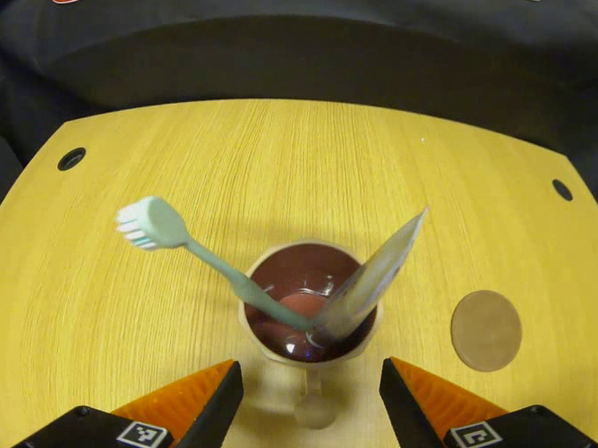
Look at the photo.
- camera depth of the surface at x=234, y=311 (cm): 20.9
- closer: the surface at x=192, y=405 or the surface at x=458, y=164: surface at x=192, y=405
- distance from the surface at x=463, y=342 to the surface at x=133, y=144 (cm): 43.2
- the surface at x=463, y=342 depth value (cm): 19.8
- distance from camera to the surface at x=434, y=136 (cm): 37.0
- the surface at x=465, y=85 z-depth (cm): 33.6
- distance camera to the surface at x=133, y=144 (cm): 32.3
- the surface at x=434, y=136 to the surface at x=465, y=85 dist (cm): 11.2
